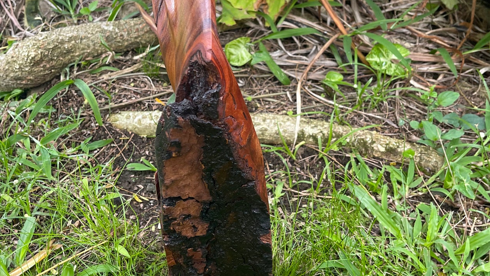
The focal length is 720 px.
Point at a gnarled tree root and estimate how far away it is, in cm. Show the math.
Position in the image: (308, 134)
Edges: (113, 114), (442, 157)
Size in pixels = sqrt((442 - 113)**2 + (157 - 114)**2) = 332 px
Real size ~ 37.5 cm
Depth = focal length * real size / size in pixels = 720 * 37.5 / 332 = 81.3 cm
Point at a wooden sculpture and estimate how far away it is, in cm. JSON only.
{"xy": [204, 128], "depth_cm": 51.6}
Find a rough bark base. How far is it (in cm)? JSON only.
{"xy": [212, 215], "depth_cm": 56.0}
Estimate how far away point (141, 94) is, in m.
0.882
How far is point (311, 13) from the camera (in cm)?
100.8
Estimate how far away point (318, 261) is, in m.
0.661
